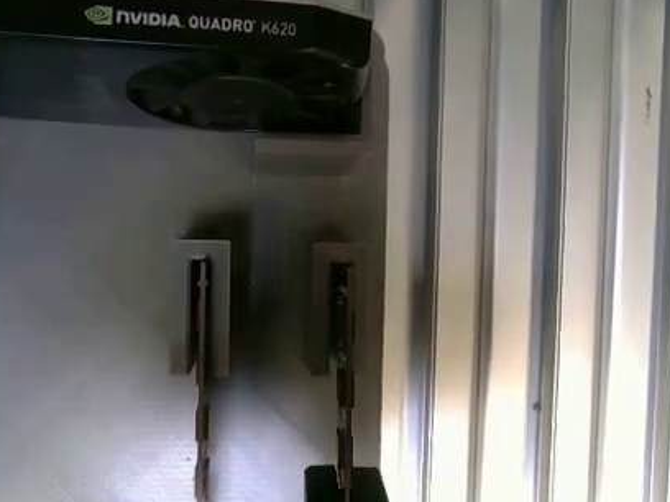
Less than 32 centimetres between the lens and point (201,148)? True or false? true
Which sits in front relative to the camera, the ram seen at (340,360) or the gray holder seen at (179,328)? the gray holder
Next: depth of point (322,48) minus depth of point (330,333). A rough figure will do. -7 centimetres
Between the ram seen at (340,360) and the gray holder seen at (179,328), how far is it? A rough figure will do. 5 centimetres
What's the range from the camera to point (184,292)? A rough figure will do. 16 centimetres
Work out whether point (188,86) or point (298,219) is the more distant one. point (298,219)
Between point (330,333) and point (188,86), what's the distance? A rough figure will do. 8 centimetres
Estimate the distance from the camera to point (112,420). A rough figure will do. 18 centimetres
